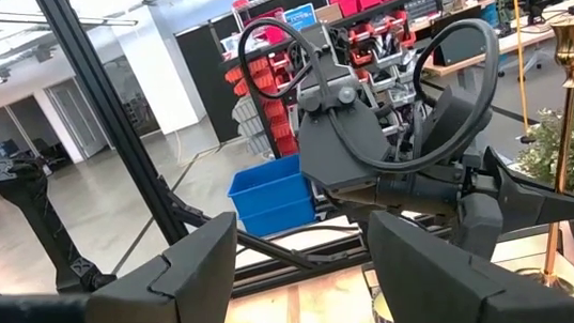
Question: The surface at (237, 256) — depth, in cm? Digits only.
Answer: 81.5

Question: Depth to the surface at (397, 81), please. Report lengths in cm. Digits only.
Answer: 210.1

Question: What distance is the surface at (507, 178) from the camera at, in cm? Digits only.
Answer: 28.2

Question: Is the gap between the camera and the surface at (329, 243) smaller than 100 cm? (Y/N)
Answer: Y

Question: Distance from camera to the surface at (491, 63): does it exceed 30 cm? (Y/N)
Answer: N

